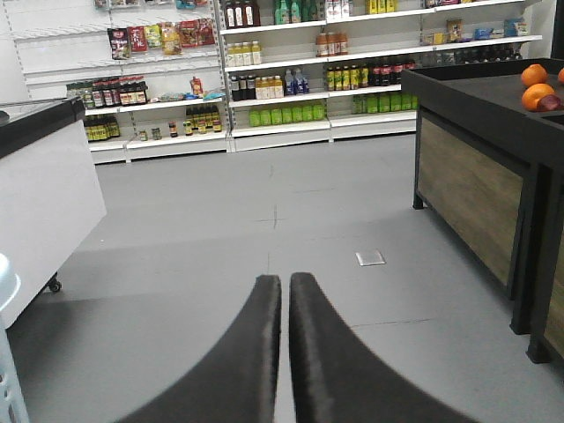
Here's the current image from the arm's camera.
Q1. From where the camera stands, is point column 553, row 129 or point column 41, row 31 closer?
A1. Point column 553, row 129

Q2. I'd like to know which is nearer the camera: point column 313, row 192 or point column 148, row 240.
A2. Point column 148, row 240

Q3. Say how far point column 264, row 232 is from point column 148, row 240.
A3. About 2.1 ft

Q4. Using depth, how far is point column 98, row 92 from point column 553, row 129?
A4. About 12.4 ft

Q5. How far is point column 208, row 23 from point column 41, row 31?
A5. About 4.9 ft

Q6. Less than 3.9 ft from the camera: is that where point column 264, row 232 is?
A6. No

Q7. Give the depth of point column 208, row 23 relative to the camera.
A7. About 12.9 ft

